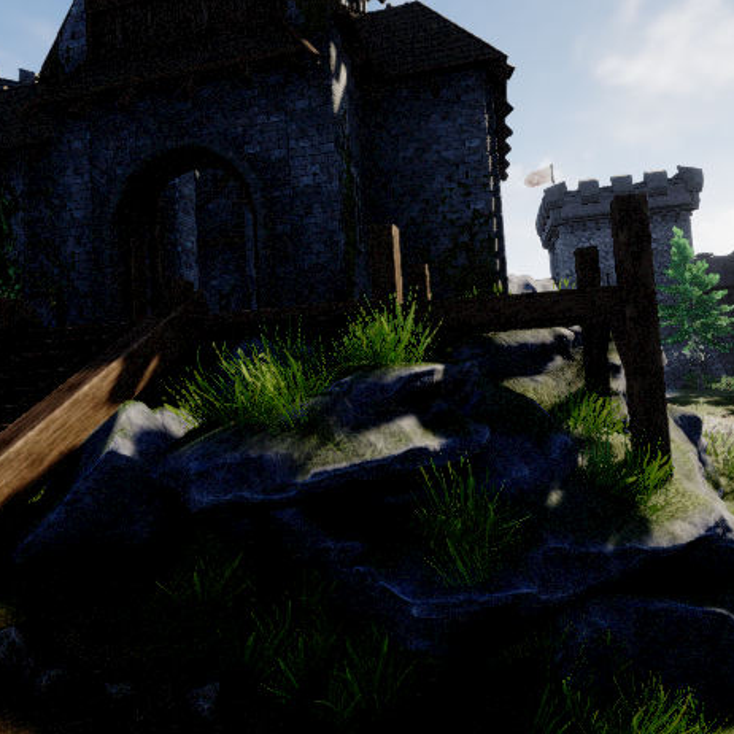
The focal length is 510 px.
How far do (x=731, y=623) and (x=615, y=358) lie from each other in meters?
5.60

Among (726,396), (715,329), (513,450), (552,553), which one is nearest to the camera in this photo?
(552,553)

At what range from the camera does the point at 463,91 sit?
37.9 feet

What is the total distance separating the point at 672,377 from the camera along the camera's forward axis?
129 ft

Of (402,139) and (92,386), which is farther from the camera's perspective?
(402,139)

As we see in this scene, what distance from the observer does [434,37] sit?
11986 mm

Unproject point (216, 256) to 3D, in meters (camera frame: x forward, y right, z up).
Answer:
(19.44, -5.74, 4.31)

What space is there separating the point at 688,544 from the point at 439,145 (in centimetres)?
994

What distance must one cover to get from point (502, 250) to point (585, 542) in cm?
872

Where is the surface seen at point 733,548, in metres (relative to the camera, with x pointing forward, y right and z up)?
(5.16, 3.69, -1.81)

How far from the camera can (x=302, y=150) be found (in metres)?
9.42

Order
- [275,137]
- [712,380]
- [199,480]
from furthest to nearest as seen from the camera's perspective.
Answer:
[712,380] > [275,137] > [199,480]

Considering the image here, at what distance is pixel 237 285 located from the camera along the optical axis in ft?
63.2

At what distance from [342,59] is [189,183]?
20.3ft

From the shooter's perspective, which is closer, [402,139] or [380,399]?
[380,399]

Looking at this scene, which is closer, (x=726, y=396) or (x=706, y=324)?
(x=726, y=396)

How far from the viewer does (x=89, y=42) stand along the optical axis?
10571 mm

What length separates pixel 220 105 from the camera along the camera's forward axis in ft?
32.4

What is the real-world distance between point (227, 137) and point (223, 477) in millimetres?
8031

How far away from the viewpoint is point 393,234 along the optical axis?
6.38 m

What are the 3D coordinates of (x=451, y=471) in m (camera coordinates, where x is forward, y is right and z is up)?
(4.87, 0.81, -0.96)

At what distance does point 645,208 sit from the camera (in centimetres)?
562

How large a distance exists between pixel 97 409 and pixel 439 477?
3.68 metres
